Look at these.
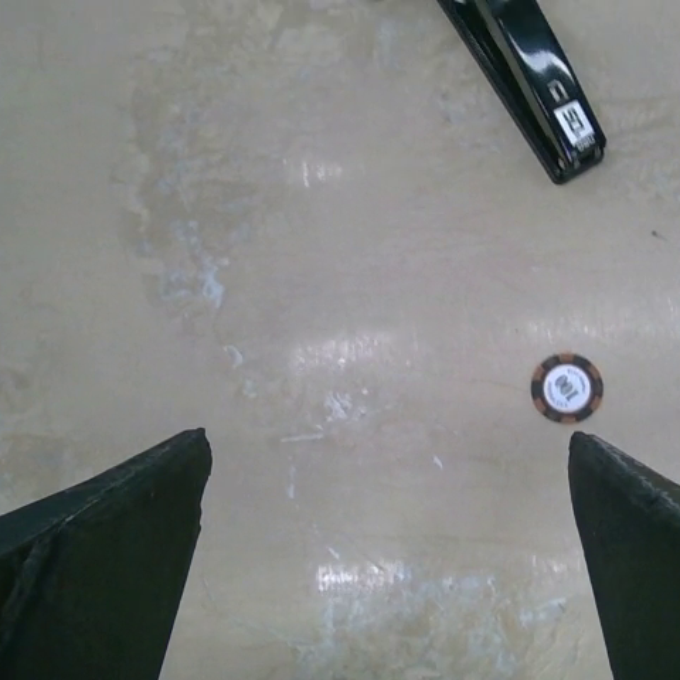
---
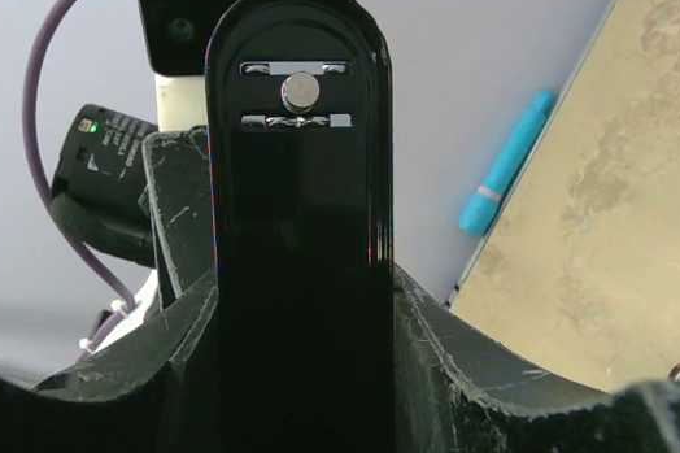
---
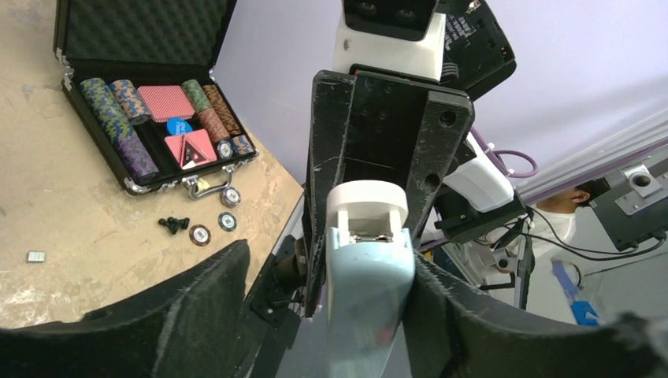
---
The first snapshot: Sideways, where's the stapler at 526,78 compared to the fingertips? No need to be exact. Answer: 62 mm right.
